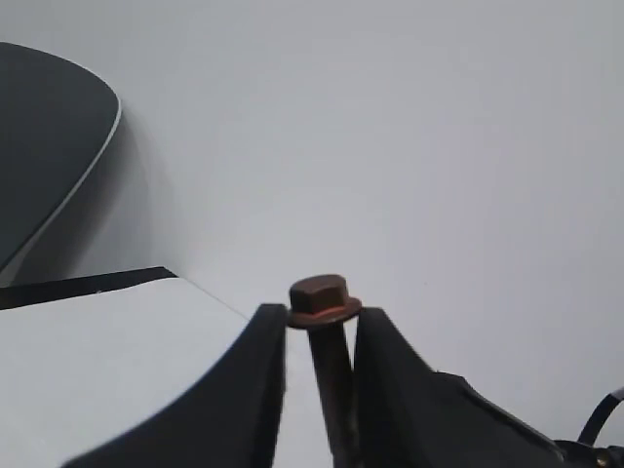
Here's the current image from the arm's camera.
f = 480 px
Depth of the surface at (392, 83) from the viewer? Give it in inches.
It's roughly 24.4 in from the lens.

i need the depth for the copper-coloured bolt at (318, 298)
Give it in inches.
Roughly 4.5 in from the viewpoint.

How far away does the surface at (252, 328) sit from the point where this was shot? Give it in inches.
Roughly 4.0 in.

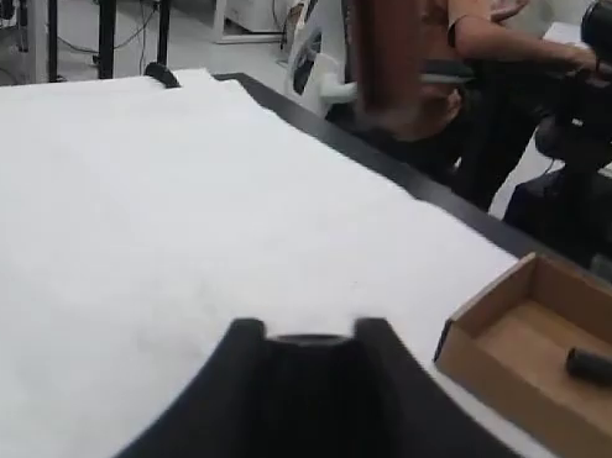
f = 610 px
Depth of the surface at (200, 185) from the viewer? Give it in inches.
It's roughly 23.4 in from the lens.

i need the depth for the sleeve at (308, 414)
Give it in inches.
Roughly 3.8 in from the viewpoint.

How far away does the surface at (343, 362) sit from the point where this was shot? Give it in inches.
Roughly 3.9 in.

